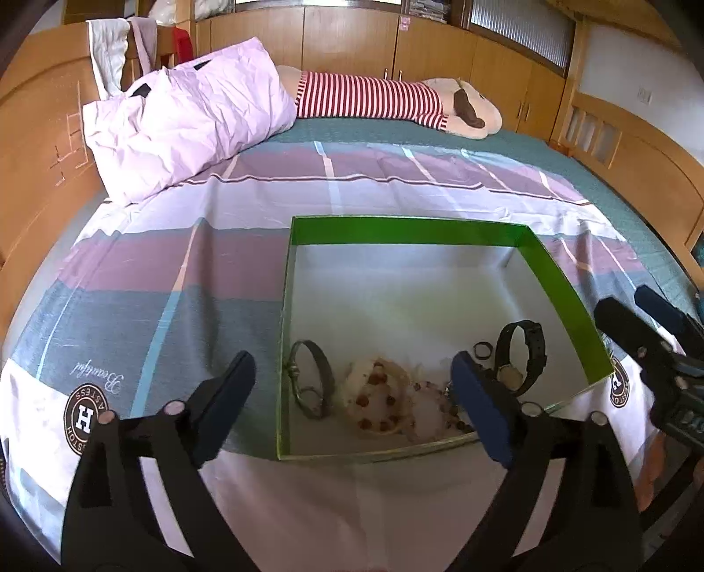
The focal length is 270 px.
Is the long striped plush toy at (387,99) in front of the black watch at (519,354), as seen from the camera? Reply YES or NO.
NO.
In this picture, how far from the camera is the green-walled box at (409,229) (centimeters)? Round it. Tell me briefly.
Seen from the camera, the green-walled box at (409,229) lies at a depth of 26 centimeters.
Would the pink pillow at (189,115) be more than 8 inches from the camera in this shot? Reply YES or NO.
YES.
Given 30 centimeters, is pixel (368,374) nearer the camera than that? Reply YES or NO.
YES.
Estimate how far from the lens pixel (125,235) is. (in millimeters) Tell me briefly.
The camera is separated from pixel (125,235) by 320 millimeters.
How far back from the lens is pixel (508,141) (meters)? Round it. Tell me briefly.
Looking through the camera, pixel (508,141) is about 0.89 meters away.
